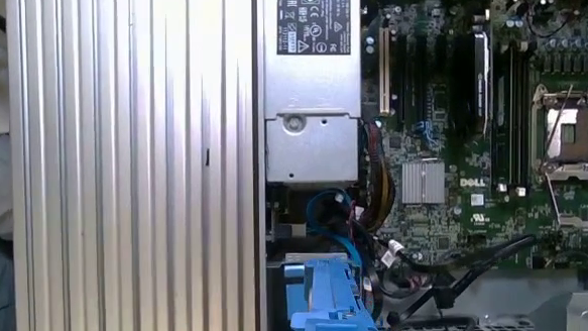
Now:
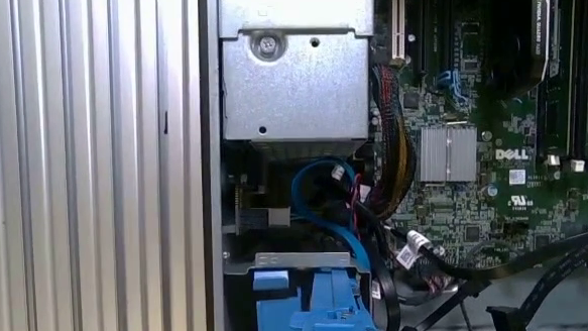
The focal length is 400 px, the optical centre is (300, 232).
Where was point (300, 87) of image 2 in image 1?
[314, 148]
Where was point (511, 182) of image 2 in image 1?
[473, 203]
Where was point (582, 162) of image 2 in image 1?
[523, 189]
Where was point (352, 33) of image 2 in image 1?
[347, 116]
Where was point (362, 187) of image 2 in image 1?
[357, 208]
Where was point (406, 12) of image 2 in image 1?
[391, 78]
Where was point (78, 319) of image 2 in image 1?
[137, 309]
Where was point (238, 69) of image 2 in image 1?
[276, 137]
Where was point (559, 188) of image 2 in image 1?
[509, 208]
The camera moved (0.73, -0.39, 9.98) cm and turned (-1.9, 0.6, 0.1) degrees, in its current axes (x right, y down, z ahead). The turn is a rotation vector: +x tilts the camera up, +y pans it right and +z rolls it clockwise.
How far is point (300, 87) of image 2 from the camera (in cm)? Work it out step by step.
Same point in image 1: (314, 148)
Lens distortion: small
With the camera's turn undone = (314, 148) rotated by (1.9, -0.6, -0.1) degrees = (310, 134)
Disparity in y = 134 − 87 = 47 px
Pixels from centre = 134 − 232 = -98 px
Depth = (focal length × move down − pixels from centre × move ahead) / disparity = (400 × (-0.39) − (-98) × 9.98) / 47 = (-156 − (-978.04)) / 47 = 822.04 / 47 = 17.5 cm
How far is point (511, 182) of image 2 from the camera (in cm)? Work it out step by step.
Same point in image 1: (473, 203)
Lens distortion: small
With the camera's turn undone = (473, 203) rotated by (1.9, -0.6, -0.1) degrees = (468, 189)
Disparity in x = 468 − 511 = -43 px
Pixels from centre = 468 − 300 = 168 px
Depth = (focal length × move right − pixels from centre × move ahead) / disparity = (400 × 0.73 − 168 × 9.98) / (-43) = (292 − 1676.64) / (-43) = -1384.64 / (-43) = 32.2 cm
